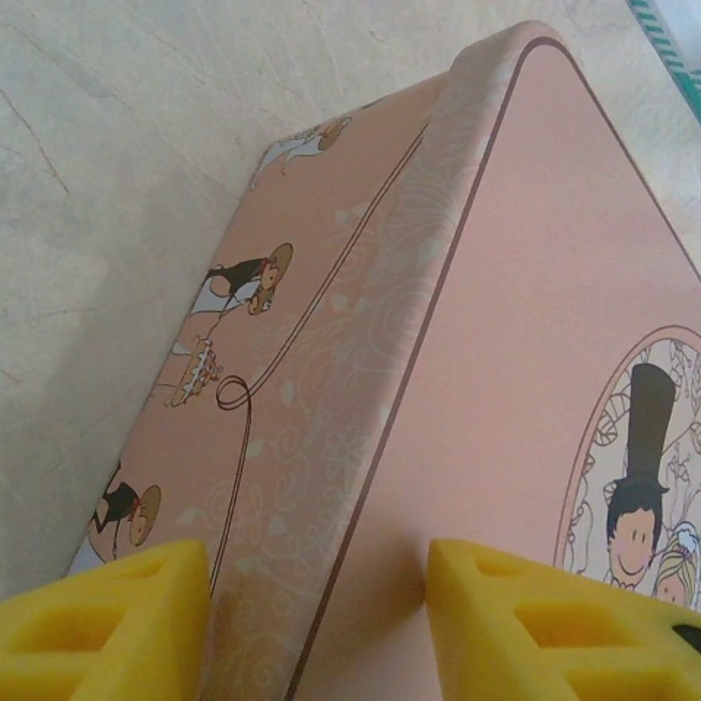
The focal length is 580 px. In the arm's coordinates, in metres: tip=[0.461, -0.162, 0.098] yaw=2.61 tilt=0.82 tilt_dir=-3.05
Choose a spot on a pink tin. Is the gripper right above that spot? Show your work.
Pink tin: pixel (526, 292)
Where the gripper would land: (317, 569)
Error right in the picture ≈ 0.043 m
Error up in the picture ≈ 0.046 m
Picture right, in the arm's axes = (cos(yaw), sin(yaw)) = (cos(2.61), sin(2.61)) = (-0.862, 0.507)
Picture up, in the arm's axes = (-sin(yaw), cos(yaw)) = (-0.507, -0.862)
Move = error right × picture right + error up × picture up = 0.043 × (-0.862, 0.507) + 0.046 × (-0.507, -0.862) = (-0.060, -0.018) m
New position = tip + move = (0.461, -0.162) + (-0.060, -0.018) = (0.401, -0.180) m
Length of the move = √((-0.060)² + (-0.018)²) = 0.063 m
Lined up (within 0.02 m)? 0.063 ≥ 0.02, so no
